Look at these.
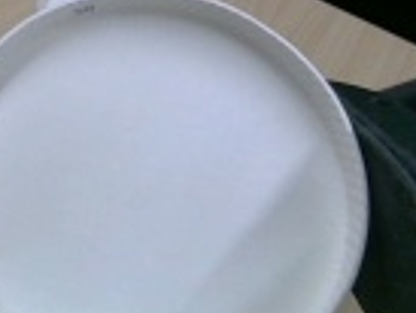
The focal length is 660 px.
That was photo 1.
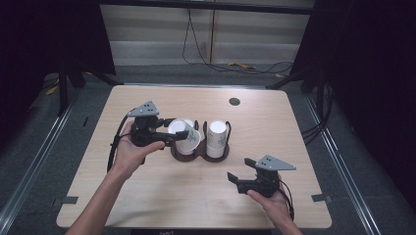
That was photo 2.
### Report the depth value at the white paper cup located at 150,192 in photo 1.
The distance from the camera to the white paper cup located at 150,192 in photo 1 is 82 millimeters.

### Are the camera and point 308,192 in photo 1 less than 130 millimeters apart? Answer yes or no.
yes

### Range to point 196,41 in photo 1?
As far as I can tell, point 196,41 in photo 1 is 88 millimeters from the camera.

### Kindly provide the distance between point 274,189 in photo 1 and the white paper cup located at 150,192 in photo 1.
The distance separating point 274,189 in photo 1 and the white paper cup located at 150,192 in photo 1 is roughly 16 millimeters.

